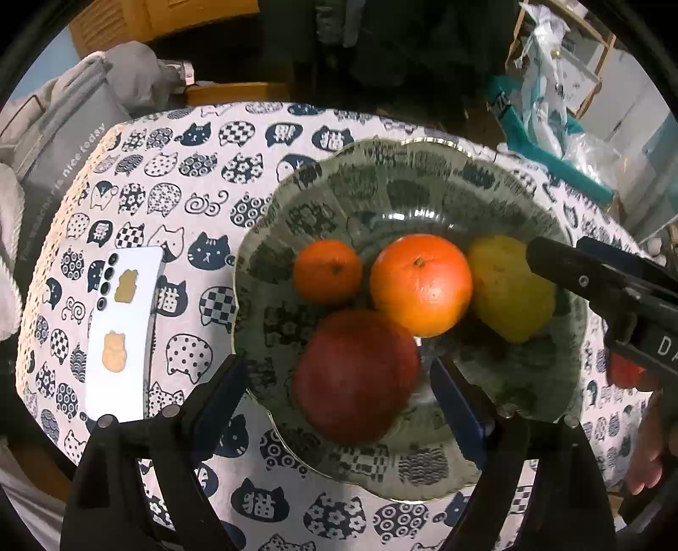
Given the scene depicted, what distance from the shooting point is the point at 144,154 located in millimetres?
210

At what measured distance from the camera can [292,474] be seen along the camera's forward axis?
0.140 meters

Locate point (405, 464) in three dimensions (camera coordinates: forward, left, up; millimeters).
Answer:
(146, -48, -125)

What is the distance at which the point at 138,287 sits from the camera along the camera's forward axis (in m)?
0.173

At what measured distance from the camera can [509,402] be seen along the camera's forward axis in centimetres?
15.5

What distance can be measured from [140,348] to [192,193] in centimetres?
14.7

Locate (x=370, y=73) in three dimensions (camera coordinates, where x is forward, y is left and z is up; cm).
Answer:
(32.9, -5.6, 35.8)

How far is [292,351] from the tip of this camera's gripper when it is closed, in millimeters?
54

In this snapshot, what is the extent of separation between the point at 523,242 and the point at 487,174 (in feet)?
0.212

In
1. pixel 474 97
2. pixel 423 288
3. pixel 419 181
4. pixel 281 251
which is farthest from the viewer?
pixel 474 97

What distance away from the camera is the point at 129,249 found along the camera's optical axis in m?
0.184

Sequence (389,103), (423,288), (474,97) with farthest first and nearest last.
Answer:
(389,103) → (474,97) → (423,288)

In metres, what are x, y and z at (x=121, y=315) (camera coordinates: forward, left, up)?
(0.161, 0.180, -0.025)

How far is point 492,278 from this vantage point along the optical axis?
139 millimetres

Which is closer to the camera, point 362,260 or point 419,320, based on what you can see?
point 419,320

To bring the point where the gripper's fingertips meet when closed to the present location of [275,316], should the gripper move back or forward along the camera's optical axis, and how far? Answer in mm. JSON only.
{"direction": "forward", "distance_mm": 48}

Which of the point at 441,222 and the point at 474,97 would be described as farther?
the point at 474,97

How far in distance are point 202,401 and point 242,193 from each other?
18.7cm

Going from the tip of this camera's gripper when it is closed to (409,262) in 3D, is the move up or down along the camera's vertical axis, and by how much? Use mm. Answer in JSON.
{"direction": "up", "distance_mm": 48}

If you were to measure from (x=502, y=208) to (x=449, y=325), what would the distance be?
0.410 ft

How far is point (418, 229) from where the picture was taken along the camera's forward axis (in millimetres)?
209

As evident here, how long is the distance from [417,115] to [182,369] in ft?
2.534

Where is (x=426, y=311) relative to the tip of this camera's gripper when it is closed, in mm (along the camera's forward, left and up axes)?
(6, -49, 21)

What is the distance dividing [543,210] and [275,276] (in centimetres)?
22.0

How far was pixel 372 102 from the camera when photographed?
0.562m

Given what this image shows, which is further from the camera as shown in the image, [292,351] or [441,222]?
[441,222]

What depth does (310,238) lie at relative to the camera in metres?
0.206
